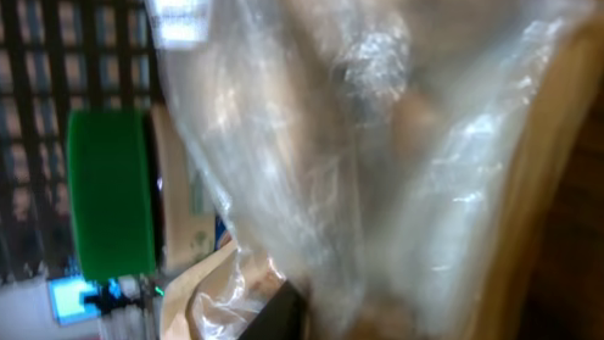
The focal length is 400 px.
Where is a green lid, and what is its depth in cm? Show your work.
Location: (105, 138)
Edges: (105, 112), (115, 276)
Apparent span = sqrt((115 - 105)**2 + (276 - 112)**2) = 164 px
True span ~ 5.8 cm
Depth = focal length * true span / apparent span = 400 * 5.8 / 164 = 14.1 cm
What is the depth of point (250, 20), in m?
0.093
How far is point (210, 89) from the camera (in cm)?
10.2
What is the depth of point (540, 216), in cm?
7.4
